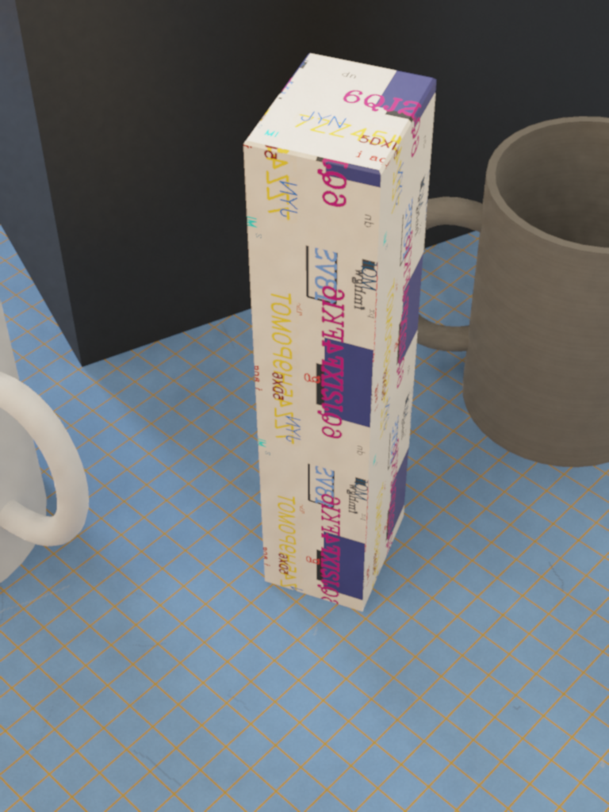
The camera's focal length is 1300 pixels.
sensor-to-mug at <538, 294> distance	44.3 centimeters
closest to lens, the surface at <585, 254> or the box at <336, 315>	The box at <336, 315>
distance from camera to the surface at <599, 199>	49.6 centimeters
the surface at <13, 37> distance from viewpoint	43.7 centimeters
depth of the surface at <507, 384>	48.0 centimeters
